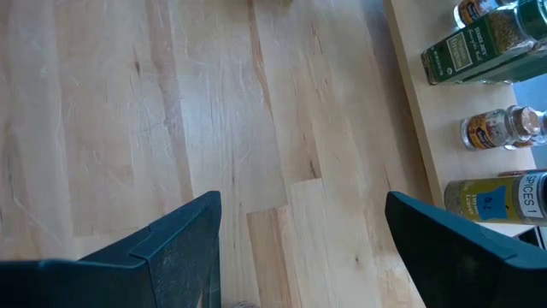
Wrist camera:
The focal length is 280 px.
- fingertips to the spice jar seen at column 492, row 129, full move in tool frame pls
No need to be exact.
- right by 220 millimeters; down by 23 millimeters; forward by 191 millimeters
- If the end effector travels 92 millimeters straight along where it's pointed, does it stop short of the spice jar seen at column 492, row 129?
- yep
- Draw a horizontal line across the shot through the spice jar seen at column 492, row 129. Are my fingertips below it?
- yep
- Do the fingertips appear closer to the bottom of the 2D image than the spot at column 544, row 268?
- nope
